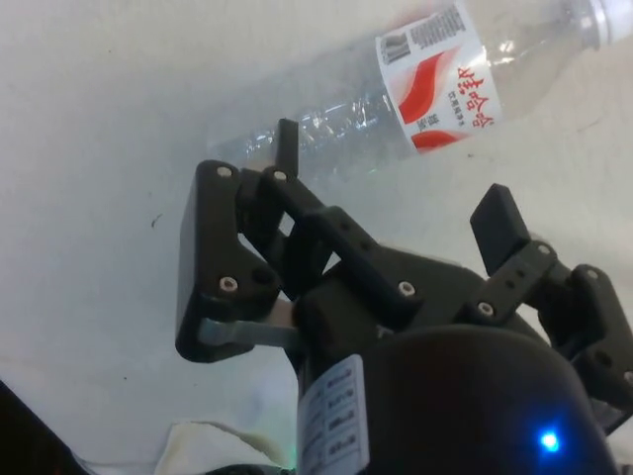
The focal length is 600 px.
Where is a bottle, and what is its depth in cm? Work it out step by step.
Location: (436, 88)
Edges: (401, 28), (448, 144)
Apparent size = sqrt((448 - 401)^2 + (144 - 28)^2) = 125 px
Real size ≈ 6.5 cm
Distance from the camera = focal length * real size / apparent size = 600 * 6.5 / 125 = 31.2 cm
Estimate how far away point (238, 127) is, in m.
0.381
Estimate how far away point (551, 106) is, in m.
0.372
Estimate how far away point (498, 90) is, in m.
0.297
